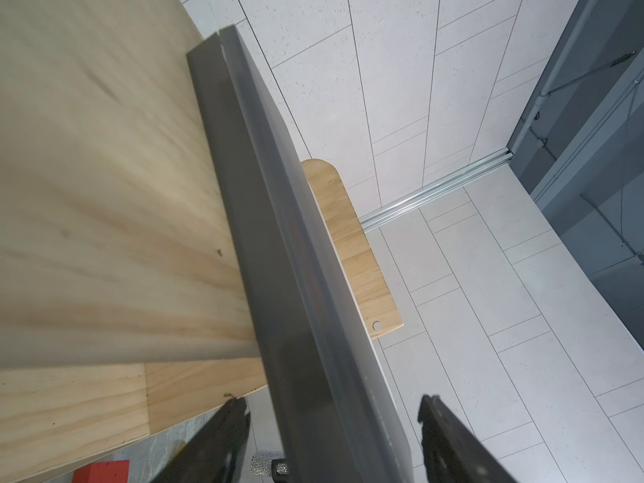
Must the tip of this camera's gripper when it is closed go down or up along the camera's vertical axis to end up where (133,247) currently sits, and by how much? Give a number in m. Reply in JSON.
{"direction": "up", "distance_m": 0.054}

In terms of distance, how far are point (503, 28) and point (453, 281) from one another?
0.484 meters

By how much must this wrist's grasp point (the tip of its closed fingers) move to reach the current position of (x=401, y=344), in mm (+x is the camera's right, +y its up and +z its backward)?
(195, -190, -567)

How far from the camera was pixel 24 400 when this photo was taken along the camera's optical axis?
0.641ft

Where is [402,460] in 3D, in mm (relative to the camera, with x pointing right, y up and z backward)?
(26, -65, -82)

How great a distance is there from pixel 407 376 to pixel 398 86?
581mm

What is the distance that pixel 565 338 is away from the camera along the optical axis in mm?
573

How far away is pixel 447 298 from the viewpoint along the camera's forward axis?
667 mm

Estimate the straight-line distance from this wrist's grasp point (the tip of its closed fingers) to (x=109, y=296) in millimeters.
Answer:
77

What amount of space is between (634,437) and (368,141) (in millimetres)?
763

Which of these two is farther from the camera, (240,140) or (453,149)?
(453,149)

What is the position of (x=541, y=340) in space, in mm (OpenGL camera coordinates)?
(504, -213, -583)

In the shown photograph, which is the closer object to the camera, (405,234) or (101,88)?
(101,88)

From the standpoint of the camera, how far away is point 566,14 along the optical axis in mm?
427

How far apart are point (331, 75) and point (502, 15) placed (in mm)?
268

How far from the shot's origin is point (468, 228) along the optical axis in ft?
2.334

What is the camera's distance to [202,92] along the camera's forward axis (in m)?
0.119

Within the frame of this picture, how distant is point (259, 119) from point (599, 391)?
81.4 centimetres

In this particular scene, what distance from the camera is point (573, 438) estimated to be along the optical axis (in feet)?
1.681

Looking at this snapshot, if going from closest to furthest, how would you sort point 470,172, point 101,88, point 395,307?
point 101,88 → point 395,307 → point 470,172

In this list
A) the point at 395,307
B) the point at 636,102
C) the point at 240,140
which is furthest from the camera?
the point at 636,102

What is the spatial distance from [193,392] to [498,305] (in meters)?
0.664

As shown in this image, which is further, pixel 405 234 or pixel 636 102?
pixel 636 102

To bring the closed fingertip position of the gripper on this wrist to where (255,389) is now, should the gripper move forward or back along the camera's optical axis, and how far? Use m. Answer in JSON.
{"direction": "forward", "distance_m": 0.155}

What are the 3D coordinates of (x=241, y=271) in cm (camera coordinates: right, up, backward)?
(-2.6, -0.9, -9.1)

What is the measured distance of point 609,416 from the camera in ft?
1.671

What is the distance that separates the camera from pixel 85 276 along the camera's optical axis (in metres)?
0.043
